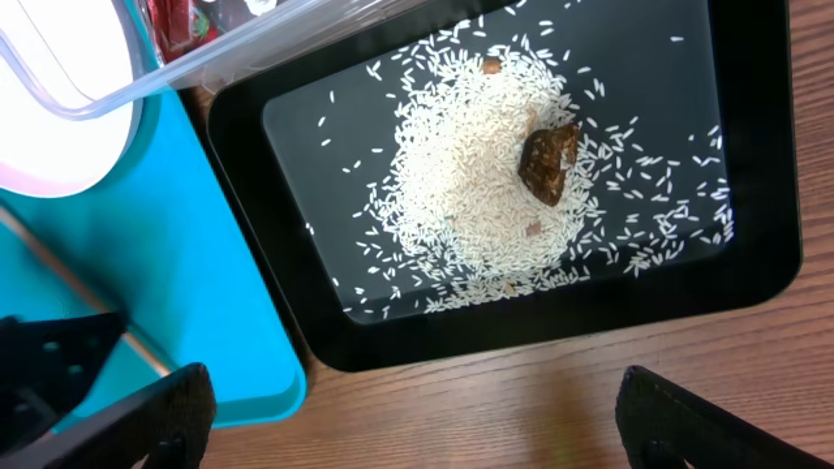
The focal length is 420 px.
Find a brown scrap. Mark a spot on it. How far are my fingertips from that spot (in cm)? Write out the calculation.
Where the fingertips would meet: at (412, 388), depth ≈ 9.5 cm
Brown scrap: at (550, 160), depth ≈ 21.8 cm
Forward = object depth − fingertip depth = 21.8 − 9.5 = 12.3 cm
Right of the fingertips ≈ 7.1 cm
Down from the fingertips ≈ -7.2 cm
Straight-line distance = √(forward² + right² + down²) = √(12.3² + 7.1² + (-7.2)²) = 15.9 cm
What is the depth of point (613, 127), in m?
0.227
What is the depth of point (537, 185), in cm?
22.5
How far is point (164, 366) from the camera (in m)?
0.359
